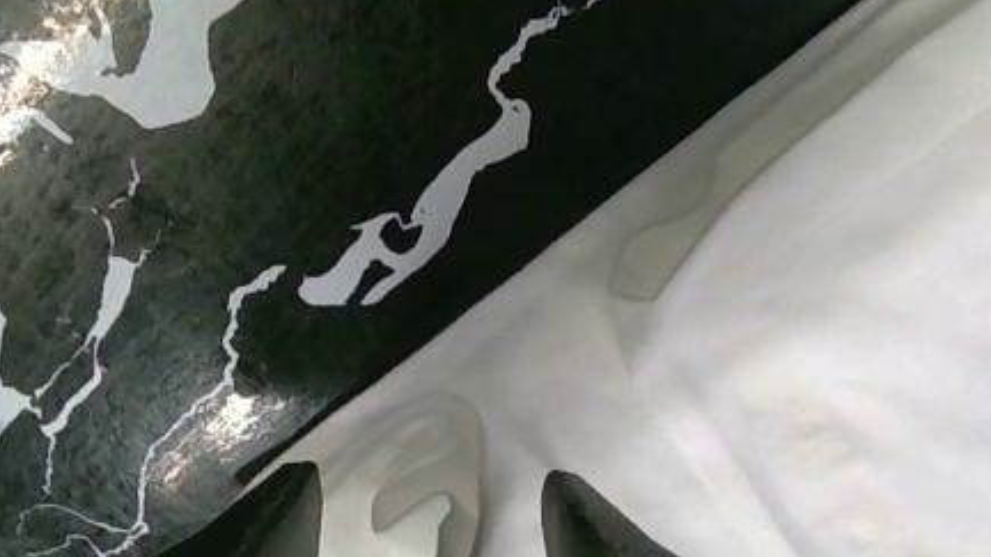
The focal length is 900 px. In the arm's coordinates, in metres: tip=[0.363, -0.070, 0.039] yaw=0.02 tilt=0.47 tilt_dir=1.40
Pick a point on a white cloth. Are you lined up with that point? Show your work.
White cloth: pixel (888, 399)
Spot straight below the gripper: (419, 434)
Gap right in the image ≈ 0.096 m
Gap up in the image ≈ 0.004 m
Image right, in the arm's axes = (cos(yaw), sin(yaw)) = (cos(0.02), sin(0.02)) = (1.000, 0.020)
Image up, in the arm's axes = (-sin(yaw), cos(yaw)) = (-0.020, 1.000)
Move = gap right × image right + gap up × image up = 0.096 × (1.000, 0.020) + 0.004 × (-0.020, 1.000) = (0.096, 0.006) m
New position = tip + move = (0.363, -0.070) + (0.096, 0.006) = (0.459, -0.064) m
Distance to move = √(0.096² + 0.006²) = 0.096 m
Lined up (within 0.02 m)? 0.096 ≥ 0.02, so no
